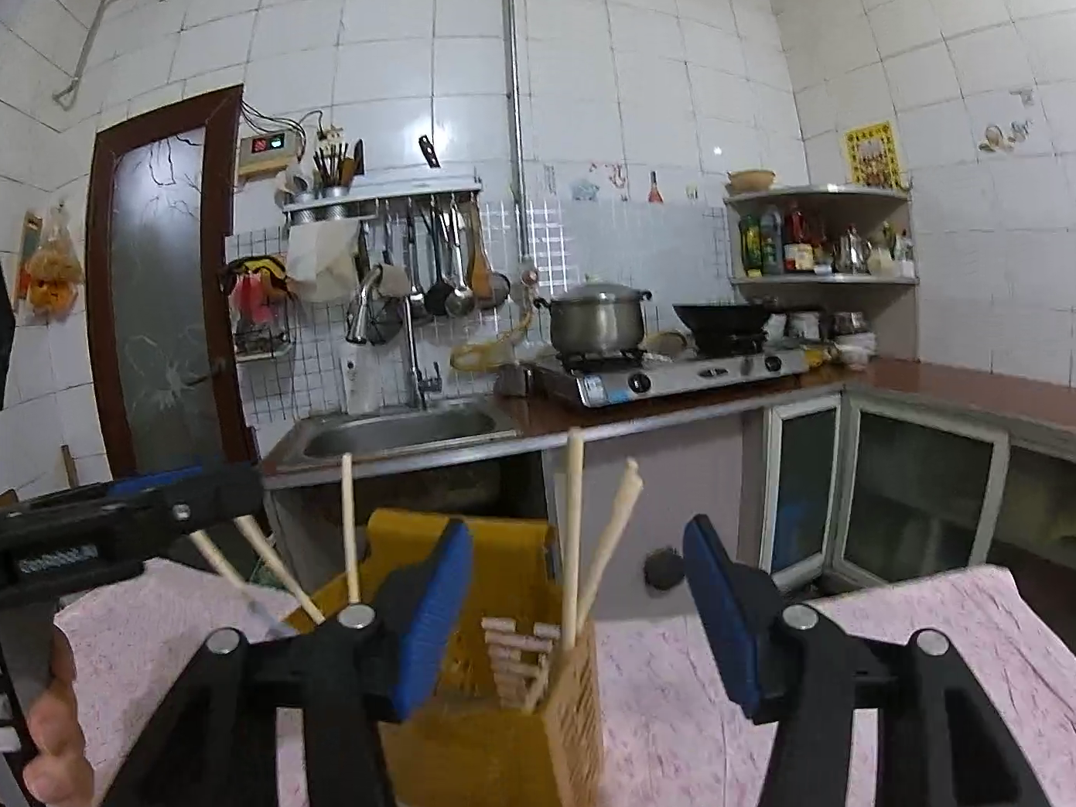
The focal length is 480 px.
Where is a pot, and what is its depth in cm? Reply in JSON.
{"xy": [596, 319], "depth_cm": 115.1}
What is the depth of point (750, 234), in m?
1.66
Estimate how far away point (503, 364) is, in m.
1.45
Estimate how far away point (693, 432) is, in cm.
115.0
